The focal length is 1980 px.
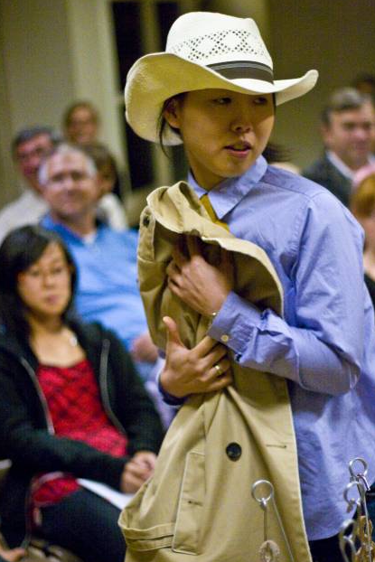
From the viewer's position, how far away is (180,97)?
2896mm

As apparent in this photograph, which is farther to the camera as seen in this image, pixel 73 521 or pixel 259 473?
pixel 73 521

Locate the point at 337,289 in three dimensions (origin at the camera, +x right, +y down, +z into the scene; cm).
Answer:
(20, 1, 267)

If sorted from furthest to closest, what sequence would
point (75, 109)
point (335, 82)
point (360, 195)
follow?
point (335, 82) → point (75, 109) → point (360, 195)

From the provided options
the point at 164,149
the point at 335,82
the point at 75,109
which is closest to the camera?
the point at 164,149

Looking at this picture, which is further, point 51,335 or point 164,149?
point 51,335

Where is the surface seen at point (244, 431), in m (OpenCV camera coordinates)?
(0.08, 0.21, 2.78)

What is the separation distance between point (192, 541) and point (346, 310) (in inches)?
15.6

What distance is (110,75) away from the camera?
9.37 meters

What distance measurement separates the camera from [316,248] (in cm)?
267

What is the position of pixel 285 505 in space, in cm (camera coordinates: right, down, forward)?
(13, 30, 268)

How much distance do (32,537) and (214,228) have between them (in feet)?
7.06

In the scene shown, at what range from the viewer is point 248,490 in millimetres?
2729

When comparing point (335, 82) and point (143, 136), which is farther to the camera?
point (335, 82)

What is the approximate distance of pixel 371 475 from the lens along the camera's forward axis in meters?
2.80

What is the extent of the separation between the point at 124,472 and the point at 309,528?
2.00 metres

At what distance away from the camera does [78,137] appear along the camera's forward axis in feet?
29.1

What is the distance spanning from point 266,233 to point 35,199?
206 inches

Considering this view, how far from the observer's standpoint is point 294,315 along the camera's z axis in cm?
282

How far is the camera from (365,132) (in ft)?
27.0

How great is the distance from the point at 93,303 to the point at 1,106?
275 centimetres

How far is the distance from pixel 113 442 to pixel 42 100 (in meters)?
4.51

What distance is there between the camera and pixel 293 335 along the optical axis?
2.67m
